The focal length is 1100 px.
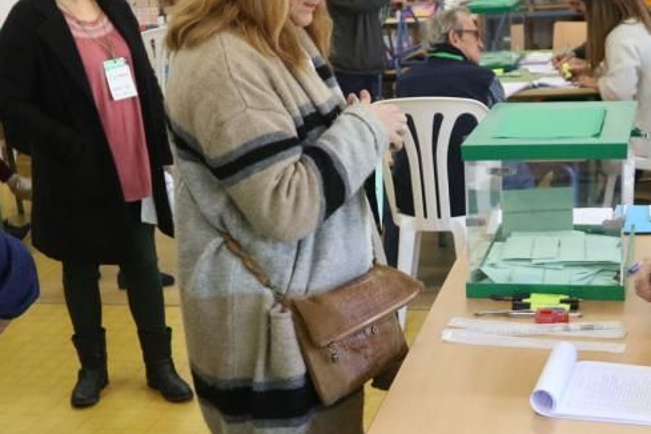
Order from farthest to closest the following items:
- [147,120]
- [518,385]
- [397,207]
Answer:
[397,207] → [147,120] → [518,385]

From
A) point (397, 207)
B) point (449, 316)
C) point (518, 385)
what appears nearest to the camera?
point (518, 385)

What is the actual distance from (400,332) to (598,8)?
2.83 metres

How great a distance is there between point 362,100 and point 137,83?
1461mm

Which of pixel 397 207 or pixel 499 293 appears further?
pixel 397 207

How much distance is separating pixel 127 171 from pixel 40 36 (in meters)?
0.45

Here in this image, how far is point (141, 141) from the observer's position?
333cm

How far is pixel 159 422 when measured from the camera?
132 inches

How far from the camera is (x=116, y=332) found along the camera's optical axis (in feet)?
13.8

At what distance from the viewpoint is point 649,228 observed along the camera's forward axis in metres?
2.45

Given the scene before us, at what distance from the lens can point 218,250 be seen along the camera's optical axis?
1.78 meters

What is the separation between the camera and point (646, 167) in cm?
441

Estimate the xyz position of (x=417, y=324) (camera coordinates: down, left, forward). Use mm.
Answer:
(383, -326, 3894)

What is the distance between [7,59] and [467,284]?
1.70m

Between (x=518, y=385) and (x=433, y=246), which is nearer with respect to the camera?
(x=518, y=385)

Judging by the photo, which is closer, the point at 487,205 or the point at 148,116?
the point at 487,205

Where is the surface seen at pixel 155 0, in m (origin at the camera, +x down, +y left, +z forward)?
(-1.43, 1.14, 7.48)

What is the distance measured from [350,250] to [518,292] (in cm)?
36

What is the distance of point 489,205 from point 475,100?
1703 millimetres

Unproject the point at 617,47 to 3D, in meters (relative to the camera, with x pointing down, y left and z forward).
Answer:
(-0.64, -1.11, 4.27)

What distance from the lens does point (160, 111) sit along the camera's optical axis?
337cm

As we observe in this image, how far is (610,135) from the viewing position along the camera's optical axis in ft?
6.50

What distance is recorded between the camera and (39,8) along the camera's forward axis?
3.16 m
